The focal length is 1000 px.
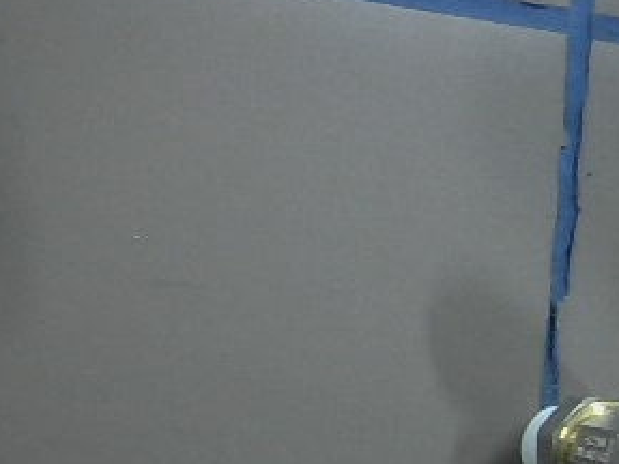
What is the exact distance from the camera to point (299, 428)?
0.342 meters

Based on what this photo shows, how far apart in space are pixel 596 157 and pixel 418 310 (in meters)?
0.090

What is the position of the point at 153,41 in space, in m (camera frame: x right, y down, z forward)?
(-0.054, -0.065, 0.345)

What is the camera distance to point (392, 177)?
1.181ft

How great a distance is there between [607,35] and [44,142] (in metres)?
0.211

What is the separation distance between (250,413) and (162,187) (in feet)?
0.272

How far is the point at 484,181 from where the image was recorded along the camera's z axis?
1.208ft

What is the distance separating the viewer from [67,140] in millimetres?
335

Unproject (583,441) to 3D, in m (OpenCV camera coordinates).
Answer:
(0.087, 0.067, 0.321)

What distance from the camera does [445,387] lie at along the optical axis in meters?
0.356

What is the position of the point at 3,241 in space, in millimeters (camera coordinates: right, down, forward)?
(-101, 3, 326)

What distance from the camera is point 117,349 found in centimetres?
33.1

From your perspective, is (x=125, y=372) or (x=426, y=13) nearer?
(x=125, y=372)

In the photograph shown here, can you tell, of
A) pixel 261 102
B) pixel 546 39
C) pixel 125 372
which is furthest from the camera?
pixel 546 39

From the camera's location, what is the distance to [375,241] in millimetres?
356

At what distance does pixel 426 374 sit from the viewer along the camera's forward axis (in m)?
0.355

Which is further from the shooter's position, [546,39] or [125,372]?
[546,39]

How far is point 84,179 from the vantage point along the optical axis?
0.335 metres

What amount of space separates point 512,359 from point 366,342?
0.180ft

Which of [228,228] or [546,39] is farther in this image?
[546,39]

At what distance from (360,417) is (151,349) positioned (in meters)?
0.077

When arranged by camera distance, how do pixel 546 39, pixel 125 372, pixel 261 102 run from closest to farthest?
pixel 125 372 → pixel 261 102 → pixel 546 39

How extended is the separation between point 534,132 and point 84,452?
19.7 centimetres
